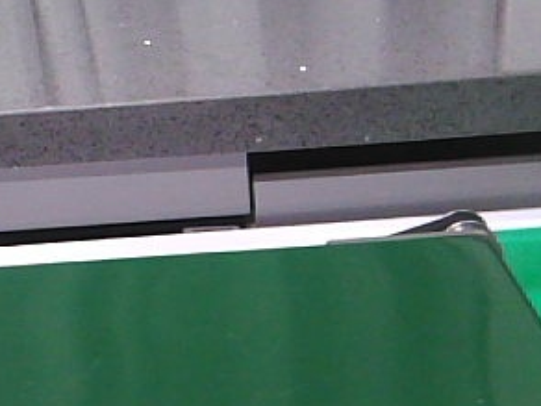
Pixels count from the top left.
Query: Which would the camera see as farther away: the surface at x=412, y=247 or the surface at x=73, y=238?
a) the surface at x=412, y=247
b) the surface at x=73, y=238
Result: b)
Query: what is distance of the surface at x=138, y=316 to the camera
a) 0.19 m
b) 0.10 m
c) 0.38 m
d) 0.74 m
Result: c)
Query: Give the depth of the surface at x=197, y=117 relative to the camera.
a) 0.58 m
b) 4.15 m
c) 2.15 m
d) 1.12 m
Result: a)
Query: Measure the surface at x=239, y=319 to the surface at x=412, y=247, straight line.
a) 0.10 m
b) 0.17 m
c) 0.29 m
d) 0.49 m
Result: a)
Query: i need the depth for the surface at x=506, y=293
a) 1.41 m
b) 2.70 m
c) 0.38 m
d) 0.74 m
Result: c)
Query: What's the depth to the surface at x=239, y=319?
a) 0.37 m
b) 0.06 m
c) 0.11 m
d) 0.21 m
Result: a)
